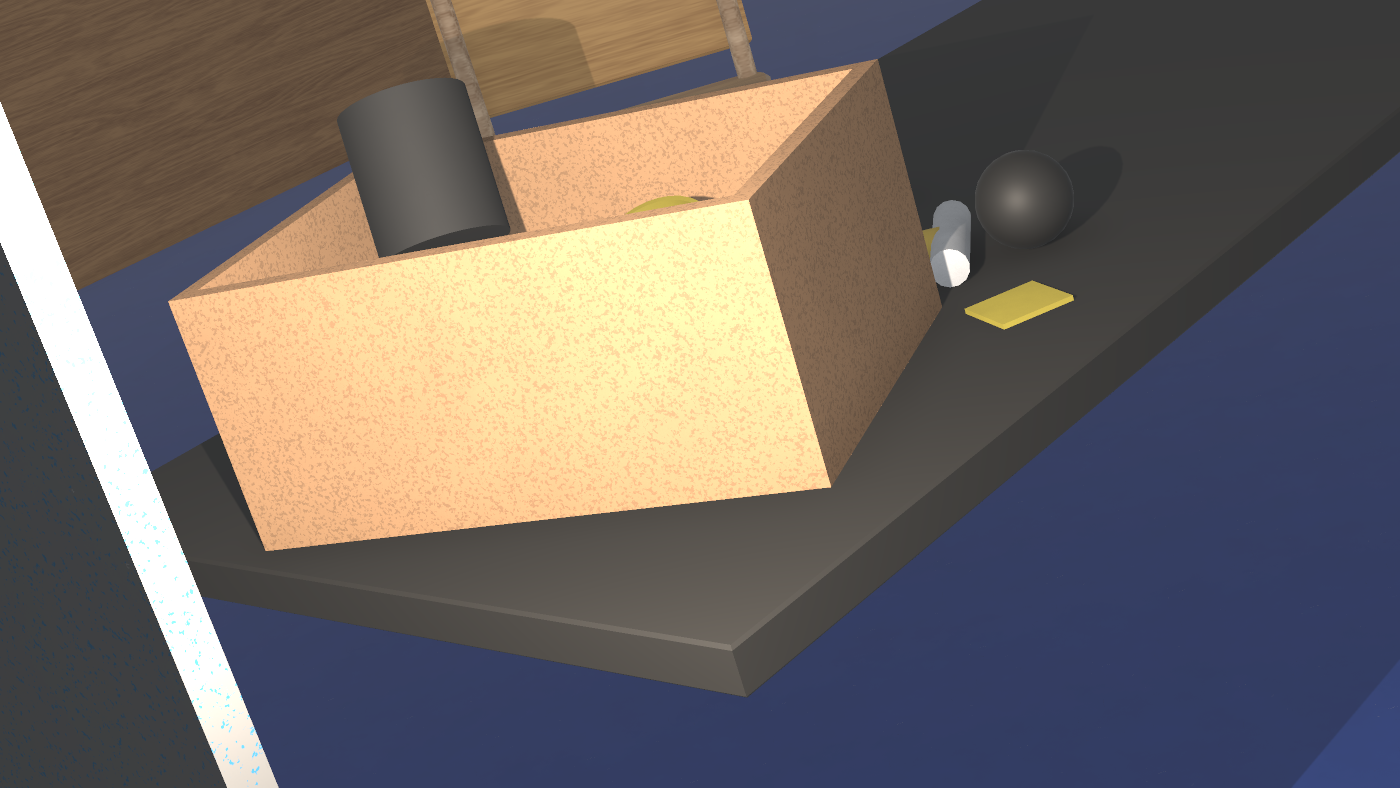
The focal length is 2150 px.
### What's the distance to the tile at <1018, 304> from the camera position? Measure in metres. Roughly is fine. Just the number.
1.4

### distance the tile at <1018, 304> and the point at <744, 346>
Measure in metres. Roughly is fine. Just the number.
0.3

### Any idea how far the point at <706, 257> is from the mug at <422, 167>? Measure in metres. Roughly is fine. Just the number.
0.3

### I'd like the distance from the camera to the point at <1343, 593>. Measure in metres. Roughly is fine. Just the number.
2.2

### For this image, determine the depth of the mug at <422, 167>. Measure in metres. Roughly is fine. Just the number.
1.3

